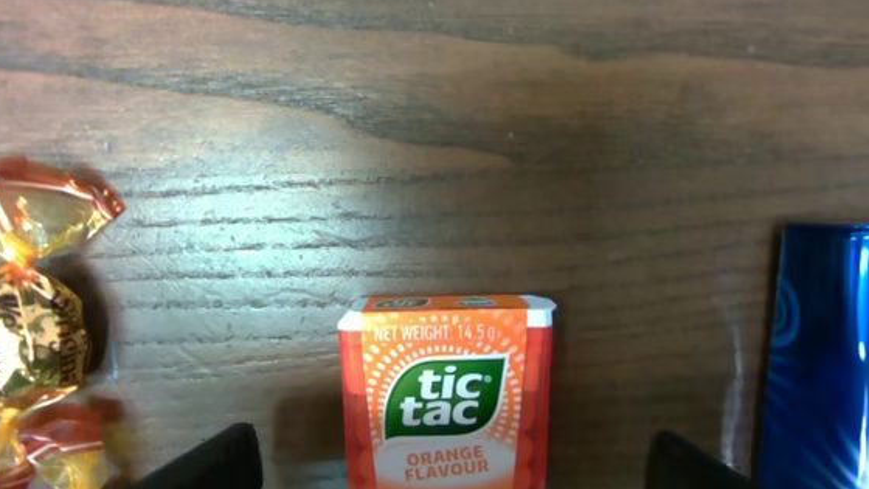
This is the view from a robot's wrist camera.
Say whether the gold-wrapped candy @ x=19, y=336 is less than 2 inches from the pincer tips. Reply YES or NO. NO
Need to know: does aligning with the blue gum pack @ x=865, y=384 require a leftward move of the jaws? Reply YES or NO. NO
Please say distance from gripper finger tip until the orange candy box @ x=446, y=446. 0.009 meters
